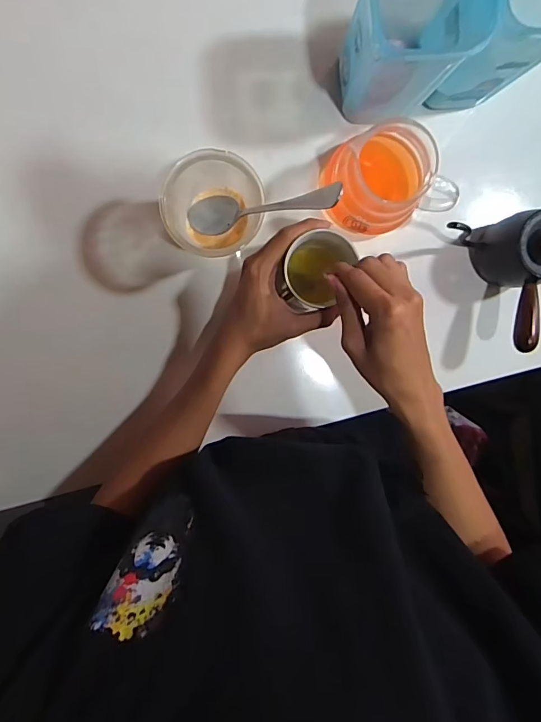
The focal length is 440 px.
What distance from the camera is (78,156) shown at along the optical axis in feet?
1.53

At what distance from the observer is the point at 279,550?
0.29m

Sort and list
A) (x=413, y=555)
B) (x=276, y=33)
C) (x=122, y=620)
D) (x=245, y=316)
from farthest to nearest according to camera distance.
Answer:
(x=276, y=33) > (x=245, y=316) > (x=413, y=555) > (x=122, y=620)

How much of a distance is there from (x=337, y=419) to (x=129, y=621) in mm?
312

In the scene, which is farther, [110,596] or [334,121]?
[334,121]

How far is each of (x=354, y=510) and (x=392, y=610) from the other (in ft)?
0.27

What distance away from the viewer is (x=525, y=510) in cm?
99.6

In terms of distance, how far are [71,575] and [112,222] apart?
1.127 ft

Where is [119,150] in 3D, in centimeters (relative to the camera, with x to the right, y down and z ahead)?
(-16.0, -22.2, 46.4)

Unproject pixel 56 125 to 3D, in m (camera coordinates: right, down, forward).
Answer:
(-0.227, -0.250, 0.466)

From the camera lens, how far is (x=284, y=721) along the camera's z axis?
0.19m

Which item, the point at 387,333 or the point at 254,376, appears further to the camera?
the point at 254,376

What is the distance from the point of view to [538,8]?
0.40 m

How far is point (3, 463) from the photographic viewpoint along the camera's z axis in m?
0.52

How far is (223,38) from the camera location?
0.46m

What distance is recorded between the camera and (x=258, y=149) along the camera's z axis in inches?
18.81

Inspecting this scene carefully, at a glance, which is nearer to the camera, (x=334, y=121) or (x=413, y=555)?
(x=413, y=555)

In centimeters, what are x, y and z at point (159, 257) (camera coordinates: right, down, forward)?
(-12.1, -11.3, 47.9)

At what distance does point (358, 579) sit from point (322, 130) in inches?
17.02

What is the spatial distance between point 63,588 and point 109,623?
0.207 ft

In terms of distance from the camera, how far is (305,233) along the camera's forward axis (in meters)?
0.39

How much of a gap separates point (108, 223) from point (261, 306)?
0.663ft

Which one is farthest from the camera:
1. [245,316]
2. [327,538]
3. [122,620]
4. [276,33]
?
[276,33]
